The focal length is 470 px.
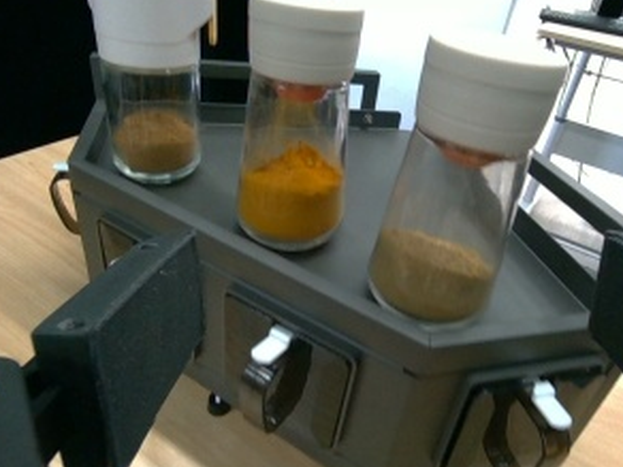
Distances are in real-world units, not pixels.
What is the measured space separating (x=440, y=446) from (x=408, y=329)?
8.8cm

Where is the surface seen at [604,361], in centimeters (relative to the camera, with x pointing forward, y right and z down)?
(23.5, 15.7, 6.9)

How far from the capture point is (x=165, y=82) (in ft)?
0.949

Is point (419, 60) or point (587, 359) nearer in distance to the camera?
point (587, 359)

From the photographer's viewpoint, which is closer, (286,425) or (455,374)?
(455,374)

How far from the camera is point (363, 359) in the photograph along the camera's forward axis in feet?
0.740

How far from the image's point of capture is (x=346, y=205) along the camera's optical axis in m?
0.333

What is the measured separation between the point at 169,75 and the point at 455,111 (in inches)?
7.43

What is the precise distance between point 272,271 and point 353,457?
0.120 meters

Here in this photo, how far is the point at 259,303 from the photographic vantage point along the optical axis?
252 millimetres

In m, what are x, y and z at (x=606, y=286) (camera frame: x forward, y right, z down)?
(0.090, 0.060, 0.011)

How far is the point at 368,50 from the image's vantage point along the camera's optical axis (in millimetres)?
1756

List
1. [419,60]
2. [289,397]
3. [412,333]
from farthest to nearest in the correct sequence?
[419,60], [289,397], [412,333]

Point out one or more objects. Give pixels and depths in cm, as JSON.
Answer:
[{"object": "tan jar", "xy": [453, 184], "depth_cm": 18.9}]

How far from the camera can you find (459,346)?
0.671ft

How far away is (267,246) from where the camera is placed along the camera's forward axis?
0.278m

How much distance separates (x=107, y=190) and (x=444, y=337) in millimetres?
216

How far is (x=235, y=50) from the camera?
155.5 cm
